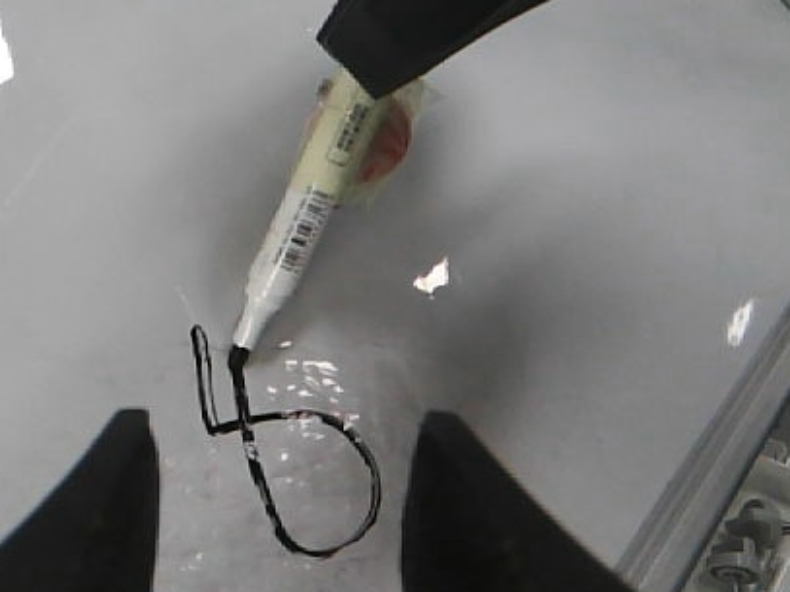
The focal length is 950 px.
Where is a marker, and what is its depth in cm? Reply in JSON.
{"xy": [348, 119], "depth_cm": 25.4}
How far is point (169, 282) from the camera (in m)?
0.277
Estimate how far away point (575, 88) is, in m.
0.425
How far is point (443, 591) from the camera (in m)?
0.097
